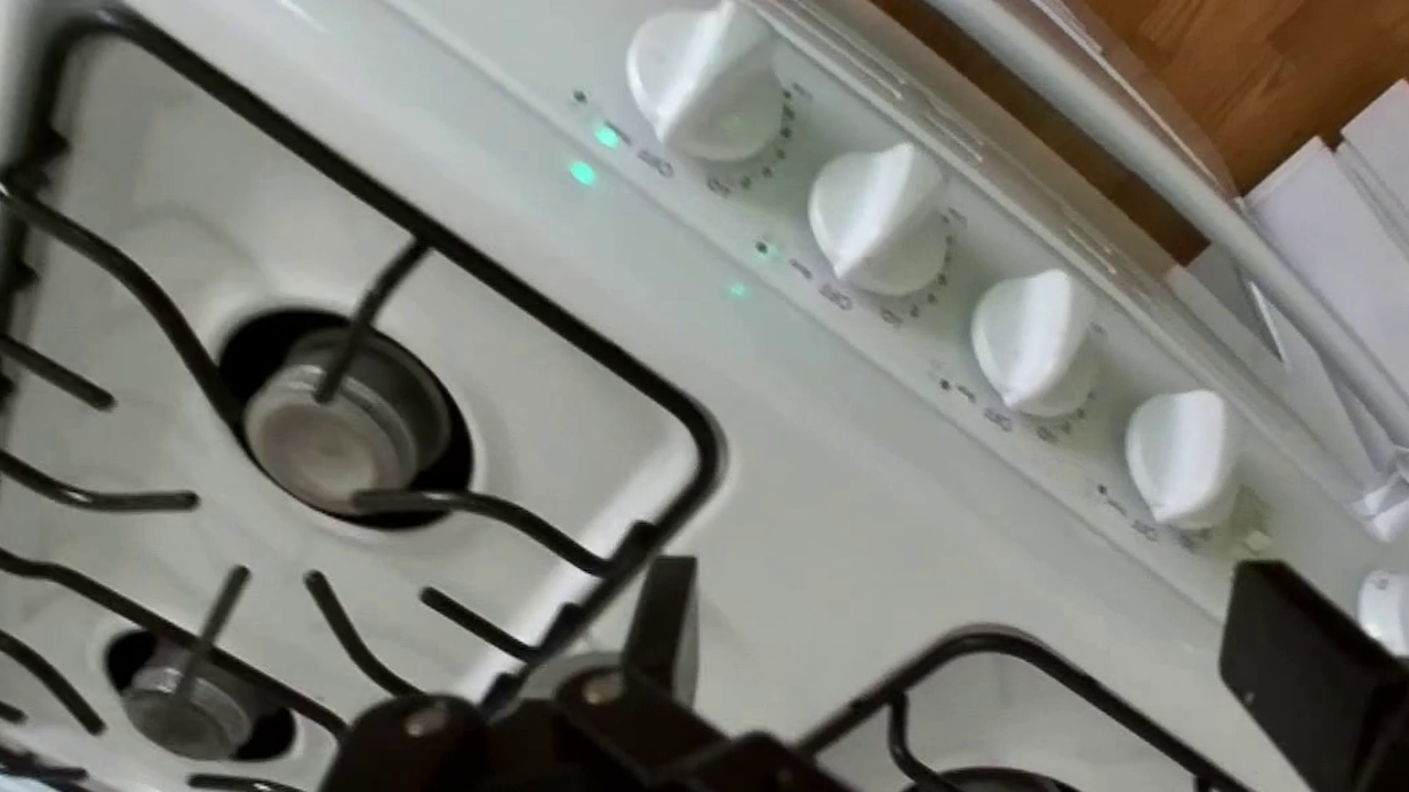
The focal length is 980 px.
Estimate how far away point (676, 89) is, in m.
0.288
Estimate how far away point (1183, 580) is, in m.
0.350
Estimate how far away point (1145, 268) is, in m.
0.467
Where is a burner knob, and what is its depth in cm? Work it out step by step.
Location: (1035, 312)
Edges: (1029, 415), (1039, 273)
Size in pixels = sqrt((1039 - 1029)^2 + (415 - 273)^2) = 142 px
Physical size ≈ 5.0 cm
Distance = focal length * physical size / size in pixels = 980 * 5.0 / 142 = 34.5 cm
